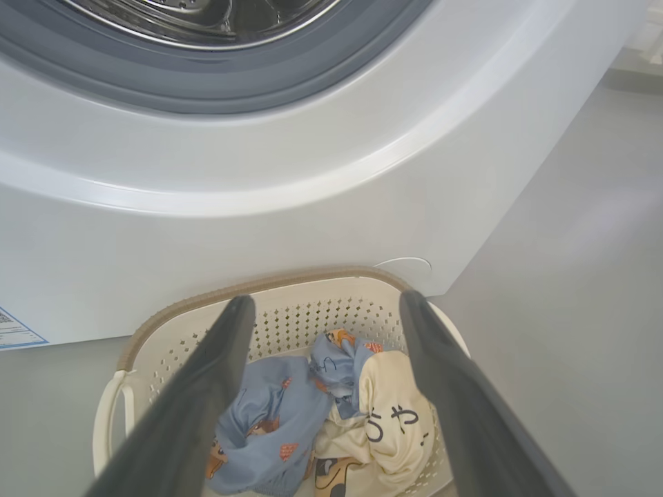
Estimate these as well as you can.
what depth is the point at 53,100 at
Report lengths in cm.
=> 21.0
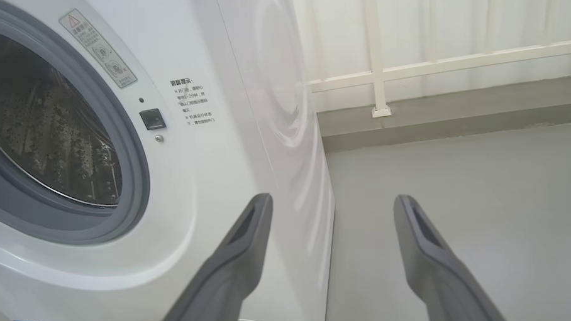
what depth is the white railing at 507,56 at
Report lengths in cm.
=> 103.8
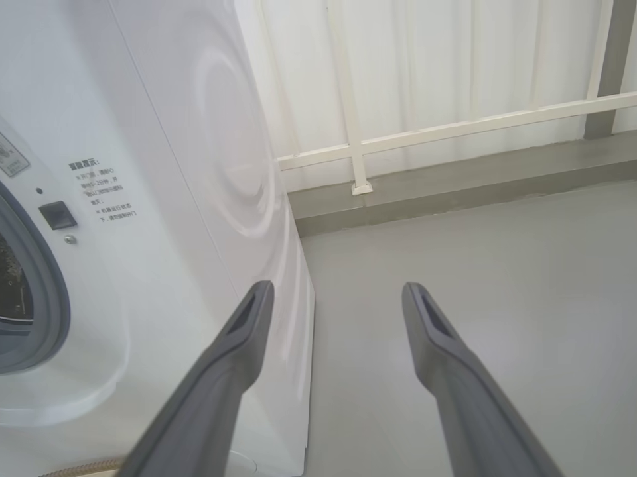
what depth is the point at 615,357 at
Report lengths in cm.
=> 51.6
